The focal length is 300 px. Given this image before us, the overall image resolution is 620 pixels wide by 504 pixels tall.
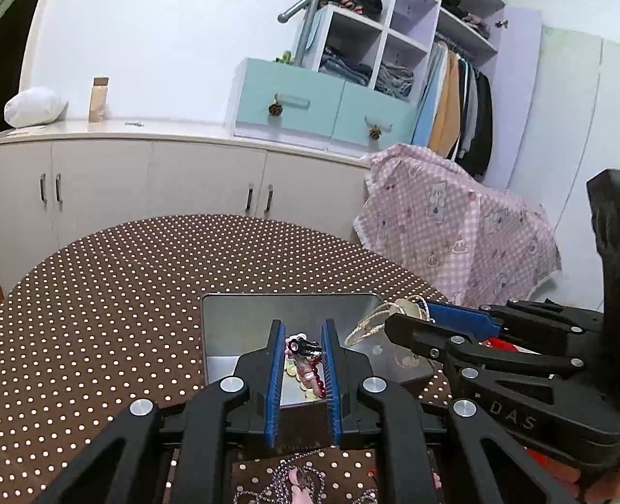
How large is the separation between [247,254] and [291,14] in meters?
0.962

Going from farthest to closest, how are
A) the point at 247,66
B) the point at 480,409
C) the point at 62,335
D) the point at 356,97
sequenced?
1. the point at 356,97
2. the point at 247,66
3. the point at 62,335
4. the point at 480,409

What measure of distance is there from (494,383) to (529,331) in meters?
0.080

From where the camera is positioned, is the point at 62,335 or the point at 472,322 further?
the point at 62,335

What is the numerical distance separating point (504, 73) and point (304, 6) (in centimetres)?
108.4

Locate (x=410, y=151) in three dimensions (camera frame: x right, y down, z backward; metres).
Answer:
(0.396, -0.394, -1.073)

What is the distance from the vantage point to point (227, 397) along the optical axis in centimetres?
7.0

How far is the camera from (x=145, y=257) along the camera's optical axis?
1.041 ft

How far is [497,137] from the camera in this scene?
1.211 meters

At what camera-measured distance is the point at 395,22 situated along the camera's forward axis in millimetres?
1092

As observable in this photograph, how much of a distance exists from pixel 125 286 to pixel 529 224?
1.165 meters

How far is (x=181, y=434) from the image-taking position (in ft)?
0.197

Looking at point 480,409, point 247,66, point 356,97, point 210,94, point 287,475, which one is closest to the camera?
point 480,409

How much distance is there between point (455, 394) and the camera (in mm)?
88

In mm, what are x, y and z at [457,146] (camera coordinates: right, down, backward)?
(678, -482, -1180)

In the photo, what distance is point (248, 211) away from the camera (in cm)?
100.2

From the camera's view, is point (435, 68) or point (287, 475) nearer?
point (287, 475)

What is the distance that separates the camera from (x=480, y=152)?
1222mm

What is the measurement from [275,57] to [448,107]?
0.805m

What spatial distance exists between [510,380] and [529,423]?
2.0cm

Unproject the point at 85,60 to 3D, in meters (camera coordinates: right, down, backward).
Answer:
(-1.004, -0.870, -0.826)

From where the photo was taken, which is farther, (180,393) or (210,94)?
(210,94)

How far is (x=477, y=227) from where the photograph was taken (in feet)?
2.459
